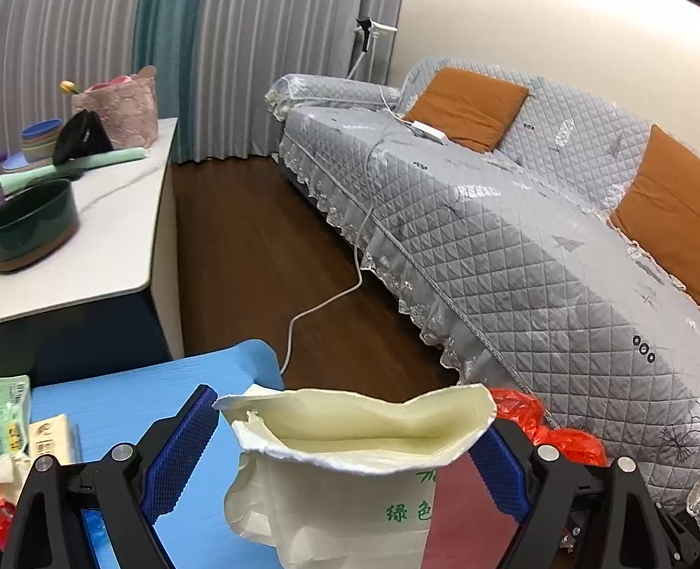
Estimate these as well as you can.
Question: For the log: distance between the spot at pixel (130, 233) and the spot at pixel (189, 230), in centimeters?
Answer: 91.0 cm

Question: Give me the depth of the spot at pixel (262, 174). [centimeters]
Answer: 169.8 cm

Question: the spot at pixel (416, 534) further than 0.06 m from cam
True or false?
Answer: true

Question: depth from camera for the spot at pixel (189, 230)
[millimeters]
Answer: 1096 mm

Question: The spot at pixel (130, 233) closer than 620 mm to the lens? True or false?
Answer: true

